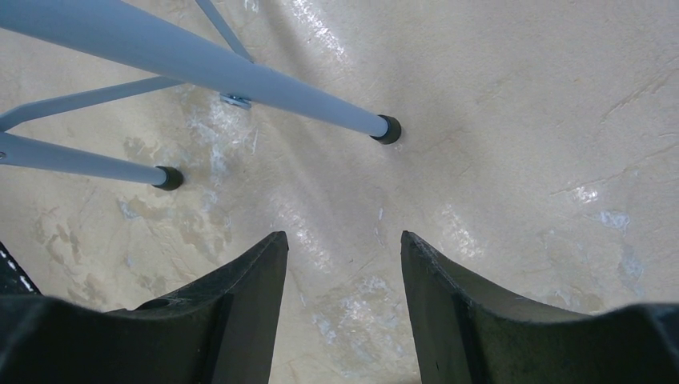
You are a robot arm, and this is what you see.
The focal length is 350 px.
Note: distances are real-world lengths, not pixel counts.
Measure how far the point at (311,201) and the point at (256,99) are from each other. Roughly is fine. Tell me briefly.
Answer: It's about 16 centimetres.
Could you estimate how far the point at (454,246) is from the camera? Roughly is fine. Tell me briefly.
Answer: The point at (454,246) sits about 26 centimetres away.
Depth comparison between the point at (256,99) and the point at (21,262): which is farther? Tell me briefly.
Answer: I'd go with the point at (21,262).
